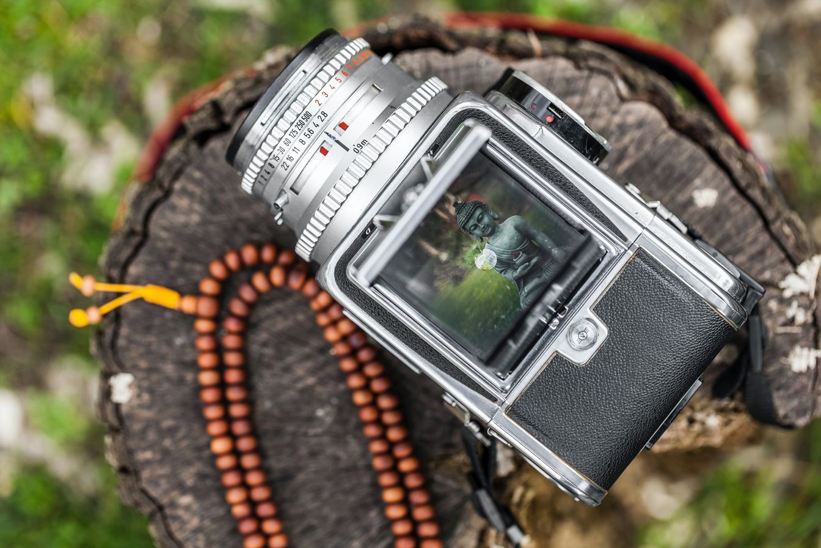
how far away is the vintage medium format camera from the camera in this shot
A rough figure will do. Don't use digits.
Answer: thirty-four centimetres
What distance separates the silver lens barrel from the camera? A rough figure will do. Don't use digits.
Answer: thirty-five centimetres
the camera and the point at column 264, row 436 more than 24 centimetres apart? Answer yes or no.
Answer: yes
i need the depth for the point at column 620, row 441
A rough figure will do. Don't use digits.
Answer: thirty-four centimetres
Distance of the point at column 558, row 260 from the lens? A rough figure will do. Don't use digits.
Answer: thirty-four centimetres
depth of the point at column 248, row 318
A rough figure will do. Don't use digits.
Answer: forty-two centimetres
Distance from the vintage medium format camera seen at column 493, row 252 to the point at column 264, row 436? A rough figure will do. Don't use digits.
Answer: fourteen centimetres
